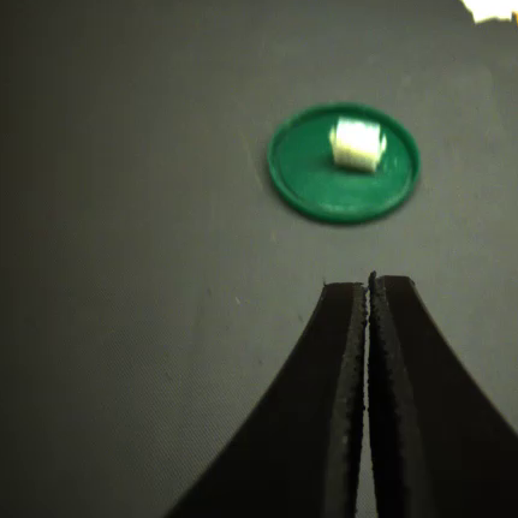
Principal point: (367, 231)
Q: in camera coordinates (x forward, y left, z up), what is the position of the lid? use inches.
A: (15.8, 0.9, 0.9)
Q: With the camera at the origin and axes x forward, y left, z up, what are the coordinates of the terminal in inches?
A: (15.7, 0.3, 1.9)
